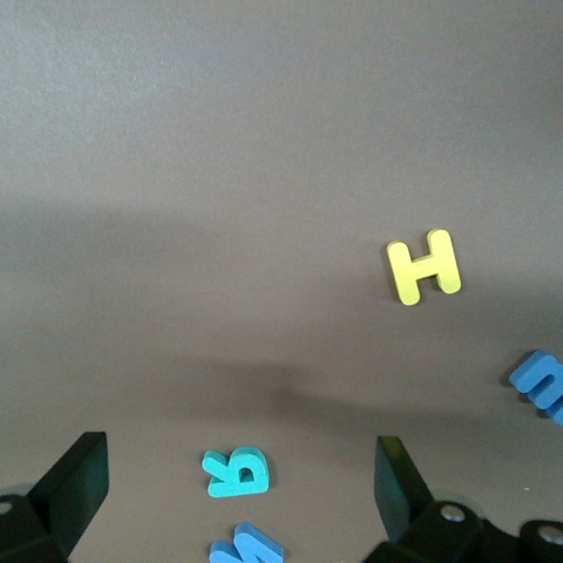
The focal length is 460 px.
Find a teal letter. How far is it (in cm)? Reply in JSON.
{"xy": [237, 472], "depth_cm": 24.8}
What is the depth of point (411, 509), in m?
0.114
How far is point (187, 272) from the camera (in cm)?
23.3
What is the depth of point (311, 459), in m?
0.252
